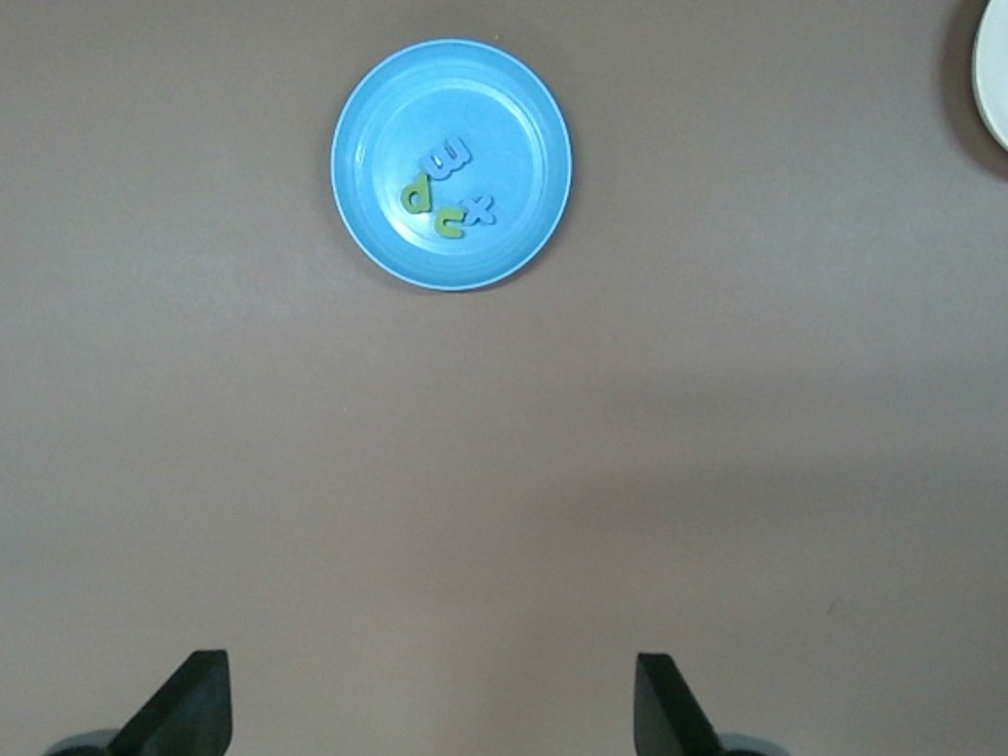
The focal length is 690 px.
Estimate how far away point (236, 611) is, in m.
0.661
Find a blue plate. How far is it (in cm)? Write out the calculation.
Location: (452, 151)
Edges: (451, 39), (451, 289)
Apparent size = 289 - 39 = 250 px
Real size: about 20.0 cm
Distance from the camera = focal length * real size / apparent size = 690 * 20.0 / 250 = 55.2 cm
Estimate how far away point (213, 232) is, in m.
0.601
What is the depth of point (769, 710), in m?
0.672
